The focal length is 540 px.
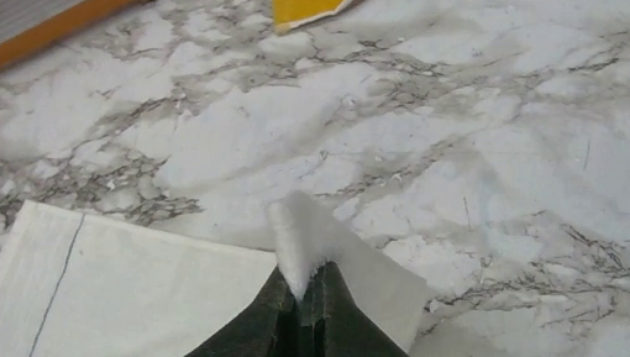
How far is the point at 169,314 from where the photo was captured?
15.61 inches

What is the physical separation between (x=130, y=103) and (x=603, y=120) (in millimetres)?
368

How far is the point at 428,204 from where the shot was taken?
359mm

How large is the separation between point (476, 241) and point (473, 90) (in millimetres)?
106

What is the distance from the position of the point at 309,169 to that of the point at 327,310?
11.64 inches

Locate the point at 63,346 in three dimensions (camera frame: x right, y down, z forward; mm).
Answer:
(-197, 132, 418)

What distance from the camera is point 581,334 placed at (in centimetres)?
30.6

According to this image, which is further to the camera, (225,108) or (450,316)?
(225,108)

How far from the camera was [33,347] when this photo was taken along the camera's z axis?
427 millimetres

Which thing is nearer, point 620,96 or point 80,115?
point 620,96

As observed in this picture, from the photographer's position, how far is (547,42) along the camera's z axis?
0.365 meters

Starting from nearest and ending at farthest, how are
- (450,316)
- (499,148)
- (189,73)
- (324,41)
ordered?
(450,316), (499,148), (324,41), (189,73)

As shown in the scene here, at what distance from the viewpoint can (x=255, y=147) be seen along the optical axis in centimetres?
41.5

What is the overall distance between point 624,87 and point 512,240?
123 mm

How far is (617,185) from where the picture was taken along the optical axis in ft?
1.062

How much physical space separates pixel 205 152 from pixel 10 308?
8.32 inches

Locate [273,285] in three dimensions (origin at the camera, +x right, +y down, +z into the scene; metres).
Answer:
(-0.009, 0.024, 0.119)

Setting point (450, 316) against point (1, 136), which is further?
point (1, 136)

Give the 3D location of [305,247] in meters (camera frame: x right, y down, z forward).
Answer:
(-0.002, 0.018, 0.139)

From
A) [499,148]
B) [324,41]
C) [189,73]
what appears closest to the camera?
[499,148]

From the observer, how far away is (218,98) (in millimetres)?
440

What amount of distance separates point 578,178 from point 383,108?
0.459ft

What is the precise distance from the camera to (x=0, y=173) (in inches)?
19.38
